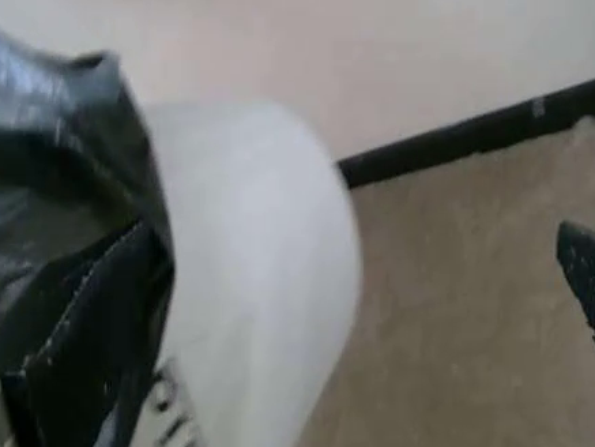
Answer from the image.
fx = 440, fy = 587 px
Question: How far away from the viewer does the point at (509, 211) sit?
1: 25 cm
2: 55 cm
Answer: 2

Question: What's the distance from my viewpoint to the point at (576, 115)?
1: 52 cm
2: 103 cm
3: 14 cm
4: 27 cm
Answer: 1

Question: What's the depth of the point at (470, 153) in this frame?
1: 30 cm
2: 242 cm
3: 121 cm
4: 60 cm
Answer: 4

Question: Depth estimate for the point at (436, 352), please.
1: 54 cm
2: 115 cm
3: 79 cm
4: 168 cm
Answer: 1

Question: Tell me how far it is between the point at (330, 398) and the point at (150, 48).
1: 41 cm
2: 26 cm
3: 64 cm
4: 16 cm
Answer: 1

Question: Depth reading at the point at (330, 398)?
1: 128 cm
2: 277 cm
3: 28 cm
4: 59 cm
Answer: 4

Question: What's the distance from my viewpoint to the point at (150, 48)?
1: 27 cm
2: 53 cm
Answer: 2

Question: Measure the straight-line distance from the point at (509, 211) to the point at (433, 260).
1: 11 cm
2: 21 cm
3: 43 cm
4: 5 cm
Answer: 1

